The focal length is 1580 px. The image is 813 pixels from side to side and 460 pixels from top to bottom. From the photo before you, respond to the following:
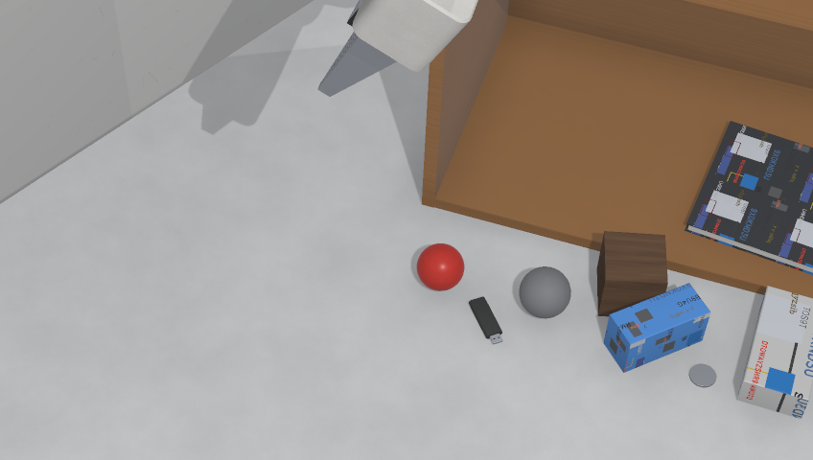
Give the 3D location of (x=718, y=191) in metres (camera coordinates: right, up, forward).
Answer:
(0.250, 0.031, 1.263)

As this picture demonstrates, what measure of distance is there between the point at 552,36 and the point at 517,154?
0.471 feet

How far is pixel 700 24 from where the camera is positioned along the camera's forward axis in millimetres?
1321

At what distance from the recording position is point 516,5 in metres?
1.370

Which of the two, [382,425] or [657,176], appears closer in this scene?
[382,425]

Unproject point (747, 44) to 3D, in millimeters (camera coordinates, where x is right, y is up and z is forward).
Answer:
(285, 155, 1321)

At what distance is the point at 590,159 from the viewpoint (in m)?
1.293

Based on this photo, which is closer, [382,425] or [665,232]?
[382,425]

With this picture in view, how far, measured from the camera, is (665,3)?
1316 millimetres

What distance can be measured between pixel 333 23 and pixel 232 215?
23.3 centimetres

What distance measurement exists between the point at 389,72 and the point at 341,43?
54 mm

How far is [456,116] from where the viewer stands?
1.259 metres

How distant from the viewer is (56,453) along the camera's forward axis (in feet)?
3.670

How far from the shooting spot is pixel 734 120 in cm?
132.5

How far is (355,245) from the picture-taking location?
4.079ft

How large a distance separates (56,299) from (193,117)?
21.1cm

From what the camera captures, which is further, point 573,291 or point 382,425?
point 573,291
